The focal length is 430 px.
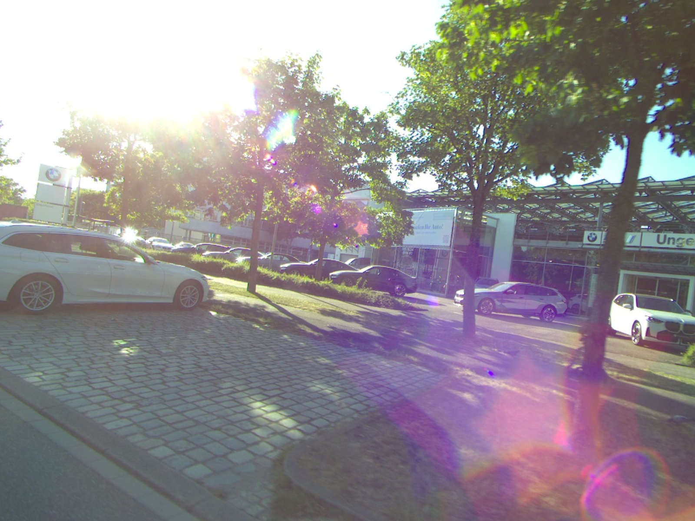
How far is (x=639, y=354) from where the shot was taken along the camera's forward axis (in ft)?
37.3

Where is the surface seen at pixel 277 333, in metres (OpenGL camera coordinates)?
(-1.35, -1.38, -8.45)

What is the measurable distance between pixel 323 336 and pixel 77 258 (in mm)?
4567

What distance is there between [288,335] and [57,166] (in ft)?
120

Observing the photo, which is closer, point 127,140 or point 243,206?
point 243,206

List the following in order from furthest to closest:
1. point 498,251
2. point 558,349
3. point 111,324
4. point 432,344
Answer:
point 498,251 > point 558,349 > point 432,344 > point 111,324

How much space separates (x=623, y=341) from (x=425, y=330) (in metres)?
8.31

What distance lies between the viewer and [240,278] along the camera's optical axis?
2004 cm

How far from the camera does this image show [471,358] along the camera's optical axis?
312 inches

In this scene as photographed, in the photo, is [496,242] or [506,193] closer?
[506,193]

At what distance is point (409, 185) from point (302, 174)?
12.3 ft

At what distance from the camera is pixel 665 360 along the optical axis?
10.8m

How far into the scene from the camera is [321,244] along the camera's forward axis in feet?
59.6

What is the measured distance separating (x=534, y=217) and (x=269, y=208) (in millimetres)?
31829

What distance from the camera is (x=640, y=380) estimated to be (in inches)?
303

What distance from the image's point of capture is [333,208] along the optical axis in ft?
58.0

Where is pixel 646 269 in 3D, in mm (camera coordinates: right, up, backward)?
(16677, -488, -22823)

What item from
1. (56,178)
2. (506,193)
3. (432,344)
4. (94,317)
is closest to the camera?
(94,317)

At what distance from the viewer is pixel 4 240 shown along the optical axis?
6.52 meters

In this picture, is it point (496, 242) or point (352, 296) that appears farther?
point (496, 242)

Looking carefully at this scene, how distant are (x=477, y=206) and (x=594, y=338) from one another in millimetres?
6585

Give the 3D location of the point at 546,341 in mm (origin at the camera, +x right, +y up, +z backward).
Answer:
(5650, -2193, -11716)

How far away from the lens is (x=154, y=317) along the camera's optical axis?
8.63 m
